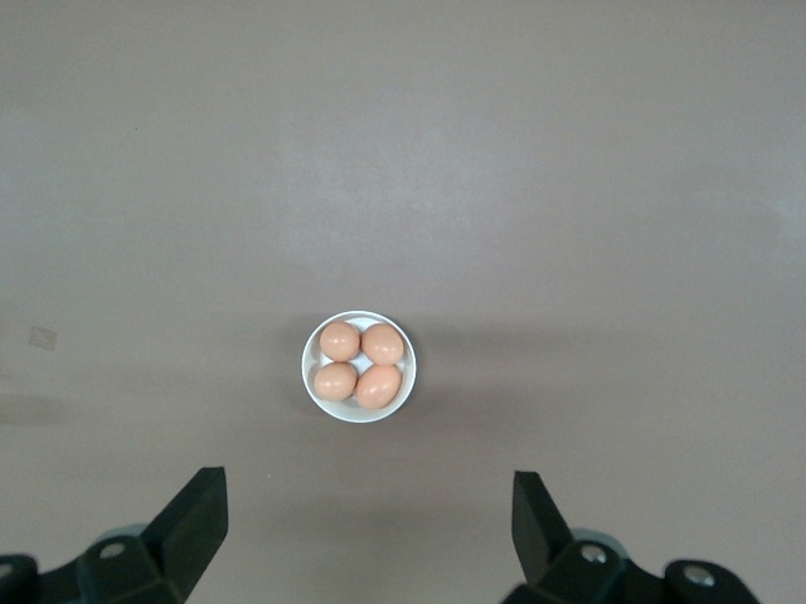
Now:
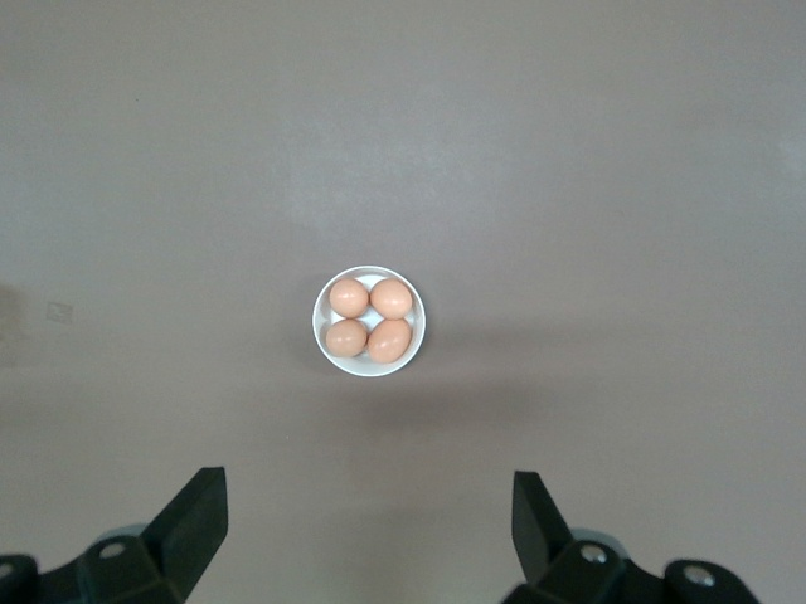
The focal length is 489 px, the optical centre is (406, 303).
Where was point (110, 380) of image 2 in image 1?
[91, 409]
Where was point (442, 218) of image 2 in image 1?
[438, 264]
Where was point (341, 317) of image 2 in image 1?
[331, 360]
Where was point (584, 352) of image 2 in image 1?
[574, 405]
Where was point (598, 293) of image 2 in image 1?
[591, 347]
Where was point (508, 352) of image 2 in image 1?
[497, 401]
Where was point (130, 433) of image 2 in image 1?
[108, 464]
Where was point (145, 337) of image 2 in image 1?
[130, 368]
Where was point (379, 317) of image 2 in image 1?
[369, 362]
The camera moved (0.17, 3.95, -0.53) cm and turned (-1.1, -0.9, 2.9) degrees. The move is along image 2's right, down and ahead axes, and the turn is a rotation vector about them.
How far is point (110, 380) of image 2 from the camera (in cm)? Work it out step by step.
In image 1: (91, 409)
Lens distortion: small
Corrected for the turn = (91, 409) rotated by (1.1, 0.9, -2.9) degrees = (108, 414)
Shift in y = 414 - 380 = 34 px
Pixels from centre = 414 - 303 = 111 px
Depth = (focal length * move down - pixels from centre * move ahead) / shift = (489 * 3.95 - 111 * (-0.53)) / 34 = (1931.55 - (-58.83)) / 34 = 1990.38 / 34 = 58.5 cm
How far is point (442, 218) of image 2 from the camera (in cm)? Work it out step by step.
In image 1: (438, 264)
Lens distortion: small
Corrected for the turn = (438, 264) rotated by (1.1, 0.9, -2.9) degrees = (444, 253)
Shift in y = 253 - 218 = 35 px
Pixels from centre = 253 - 303 = -50 px
Depth = (focal length * move down - pixels from centre * move ahead) / shift = (489 * 3.95 - (-50) * (-0.53)) / 35 = (1931.55 - 26.5) / 35 = 1905.05 / 35 = 54.4 cm
